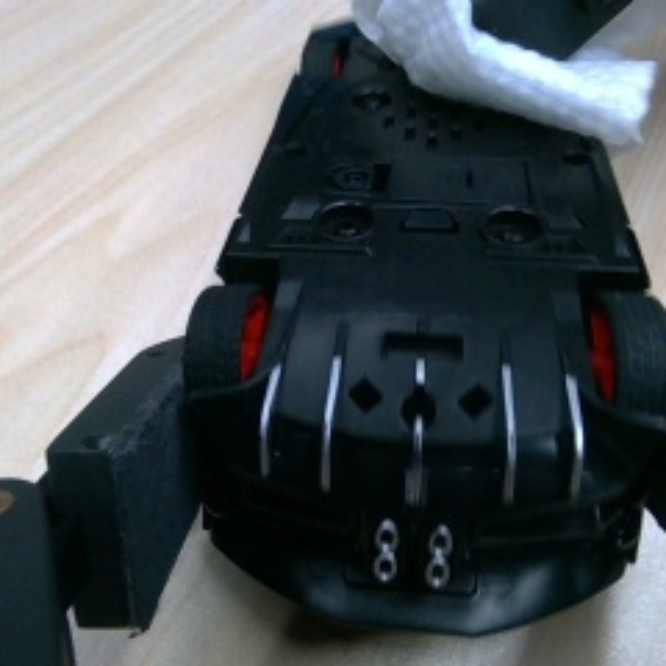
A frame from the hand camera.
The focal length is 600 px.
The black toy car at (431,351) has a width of 6 cm.
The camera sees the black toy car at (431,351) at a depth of 7 cm.
